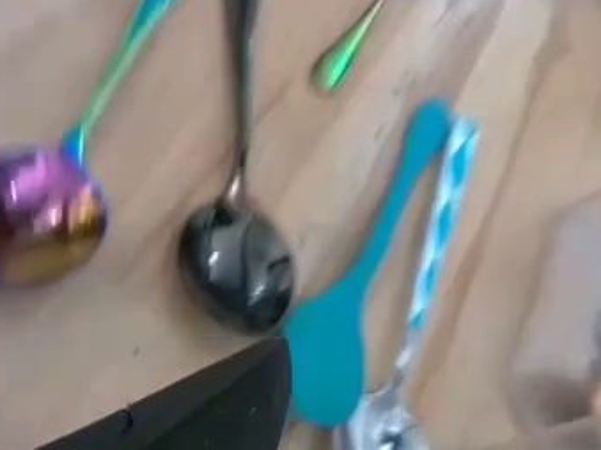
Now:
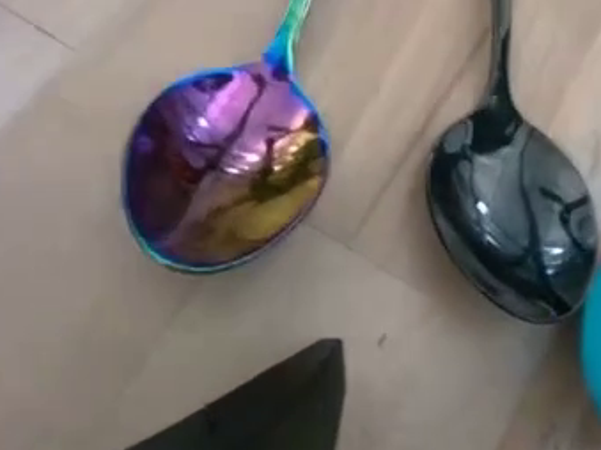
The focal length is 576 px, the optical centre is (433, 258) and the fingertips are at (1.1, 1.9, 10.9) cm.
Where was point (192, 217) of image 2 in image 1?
[7, 253]
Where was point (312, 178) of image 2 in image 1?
[94, 234]
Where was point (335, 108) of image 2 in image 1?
[115, 187]
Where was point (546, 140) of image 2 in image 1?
[265, 222]
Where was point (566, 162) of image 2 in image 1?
[277, 236]
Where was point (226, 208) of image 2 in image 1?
[30, 249]
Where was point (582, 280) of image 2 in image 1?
[279, 312]
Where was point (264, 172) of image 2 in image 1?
[60, 226]
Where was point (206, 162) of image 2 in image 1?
[18, 219]
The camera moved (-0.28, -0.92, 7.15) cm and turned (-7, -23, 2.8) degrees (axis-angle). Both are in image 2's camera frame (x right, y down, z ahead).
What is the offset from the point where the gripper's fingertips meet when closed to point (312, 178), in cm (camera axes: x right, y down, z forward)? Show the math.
In image 1: (94, 234)
Lens distortion: small
With the camera's turn undone = (94, 234) rotated by (7, 23, -2.8) degrees = (353, 179)
Parallax in x = 353 − 312 = 41 px
Pixels from centre = 353 − 433 = -80 px
Depth = (focal length × move right − pixels from centre × move ahead) / parallax = (576 × (-0.28) − (-80) × 7.15) / 41 = (-161.28 − (-572)) / 41 = 410.72 / 41 = 10.0 cm
Right of the camera = (x − centre x) × depth / focal length = (312 − 433) × 10.0 / 576 = -2.1 cm
Down from the camera = (y − centre y) × depth / focal length = (178 − 258) × 10.0 / 576 = -1.4 cm
From the fingertips = (right, down, depth) − fingertips = (-2.1, -1.4, 10.0) − (1.1, 1.9, 10.9) = (-3.2, -3.3, -0.9) cm
Between the fingers? no
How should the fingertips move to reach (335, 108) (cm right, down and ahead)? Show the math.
In image 1: (115, 187)
Lens distortion: small, but the parallax is too slight for a reliable depth
Estimated depth ≈ 12.2 cm
Right of the camera = (x − centre x) × depth / focal length = (335 − 433) × 12.2 / 576 = -2.1 cm
Down from the camera = (y − centre y) × depth / focal length = (108 − 258) × 12.2 / 576 = -3.2 cm
From the fingertips = (right, down, depth) − fingertips = (-2.1, -3.2, 12.2) − (1.1, 1.9, 10.9) = (-3.2, -5.1, 1.3) cm
Between the fingers? no
